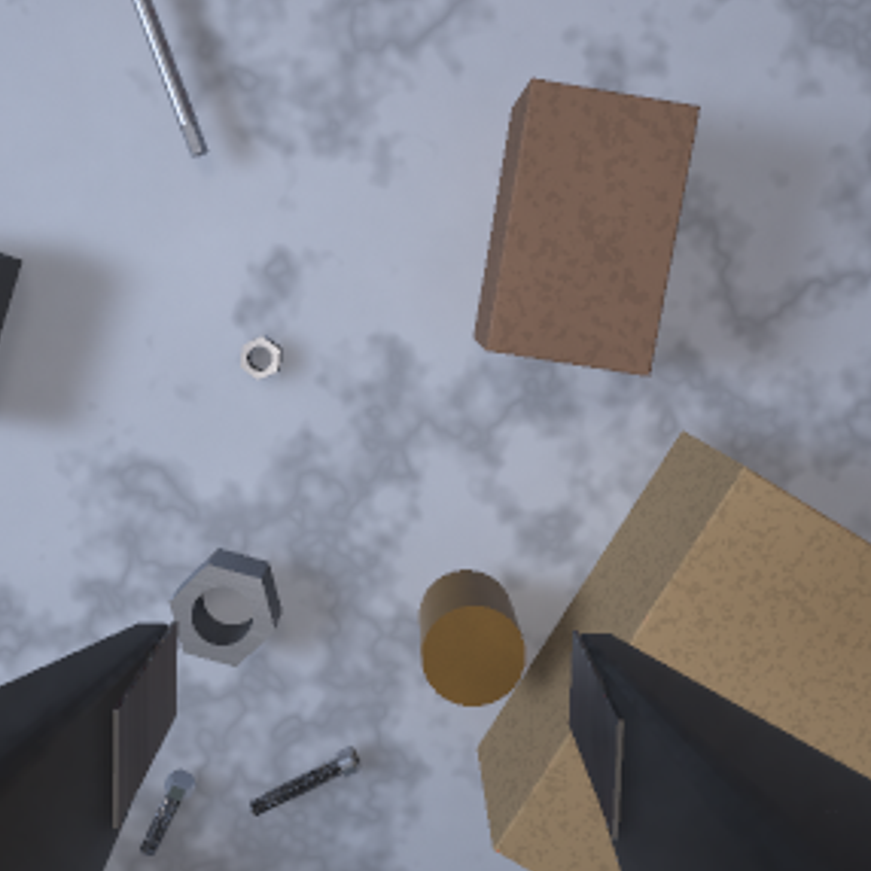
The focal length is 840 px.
[request] Is the robot's tool lined up with the nut near (214, 631), allowing 4 centimeters of error?
[reply] nope
[request] camera image wise should i go up or down to be aiming at the nut near (248, 360)
[reply] up
[request] What lateral correction lines the TCP up with the box near (586, 226)?
[reply] right 5.9 centimeters
[request] The nut near (248, 360), left or right of the fingertips, and how much?
[reply] left 4.7 centimeters
[request] Side offset from my fingertips to the bolt near (178, 793)?
[reply] left 7.4 centimeters
